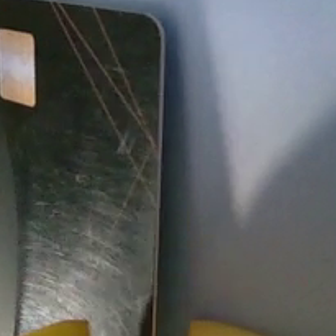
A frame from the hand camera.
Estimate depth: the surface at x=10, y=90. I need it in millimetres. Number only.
107
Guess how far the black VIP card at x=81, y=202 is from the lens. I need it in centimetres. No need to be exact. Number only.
10
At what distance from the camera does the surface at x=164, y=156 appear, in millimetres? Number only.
94
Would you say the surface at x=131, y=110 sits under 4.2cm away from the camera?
No
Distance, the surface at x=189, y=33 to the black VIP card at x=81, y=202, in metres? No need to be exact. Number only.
0.03
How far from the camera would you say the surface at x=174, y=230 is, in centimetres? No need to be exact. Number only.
10
